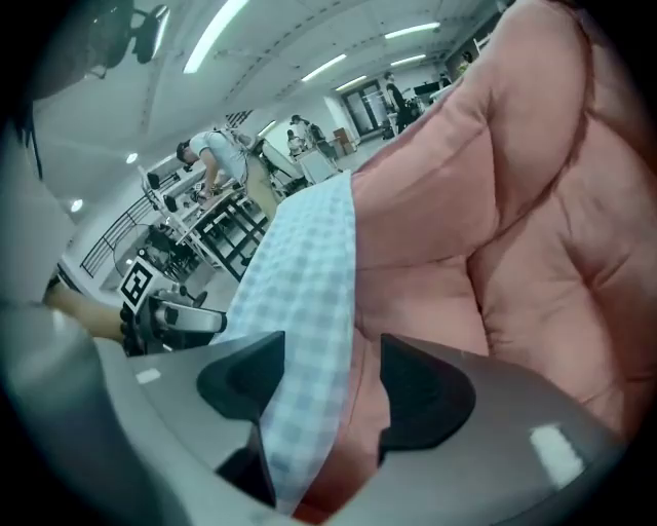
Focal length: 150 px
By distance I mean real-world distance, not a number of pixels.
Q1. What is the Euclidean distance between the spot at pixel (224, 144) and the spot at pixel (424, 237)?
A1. roughly 1478 mm

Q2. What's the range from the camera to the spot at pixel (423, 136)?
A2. roughly 203 mm

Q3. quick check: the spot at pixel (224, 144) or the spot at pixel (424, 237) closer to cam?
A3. the spot at pixel (424, 237)

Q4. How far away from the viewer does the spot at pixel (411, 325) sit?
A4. roughly 252 mm

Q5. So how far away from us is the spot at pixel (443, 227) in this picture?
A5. roughly 242 mm

